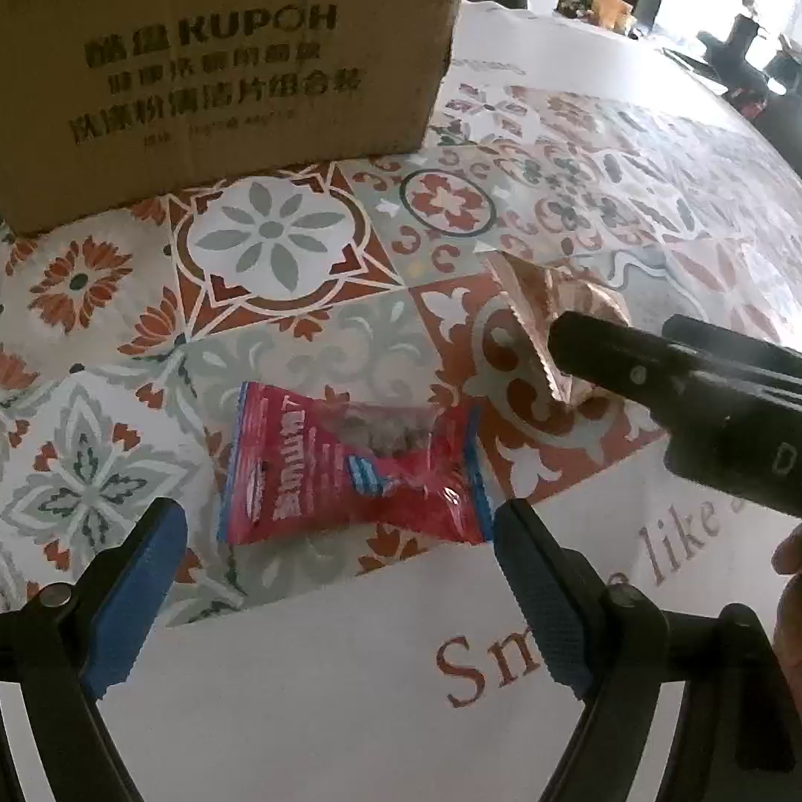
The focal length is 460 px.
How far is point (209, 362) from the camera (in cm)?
16.6
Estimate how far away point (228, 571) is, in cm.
13.3
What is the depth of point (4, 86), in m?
0.115
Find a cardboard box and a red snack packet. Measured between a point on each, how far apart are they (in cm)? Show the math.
Cardboard box: at (132, 52), depth ≈ 13.0 cm
Red snack packet: at (309, 466), depth ≈ 12.7 cm
Offset across the image ≈ 17.1 cm
Depth offset = 13.0 − 12.7 = 0.3 cm
Distance = √(offset across the image² + depth offset²) = √(17.1² + 0.3²) = 17.1 cm
